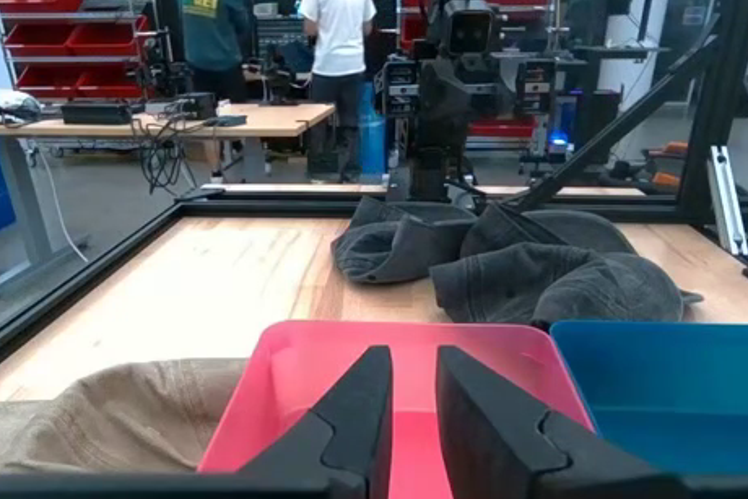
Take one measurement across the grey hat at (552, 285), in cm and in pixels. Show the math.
Actual span ≈ 19.7 cm
Opposite edges: (434, 285), (675, 285)
Span in the image = 675 − 434 = 241 px
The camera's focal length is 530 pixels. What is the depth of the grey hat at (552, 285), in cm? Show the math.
Distance from the camera = focal length × actual span ÷ span in the image = 530 × 19.7 ÷ 241 = 43.3 cm
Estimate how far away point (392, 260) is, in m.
0.564
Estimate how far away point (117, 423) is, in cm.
32.3
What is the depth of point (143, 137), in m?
2.245
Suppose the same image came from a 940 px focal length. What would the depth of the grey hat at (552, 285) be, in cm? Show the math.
Distance from the camera = focal length × actual span ÷ span in the image = 940 × 19.7 ÷ 241 = 76.8 cm
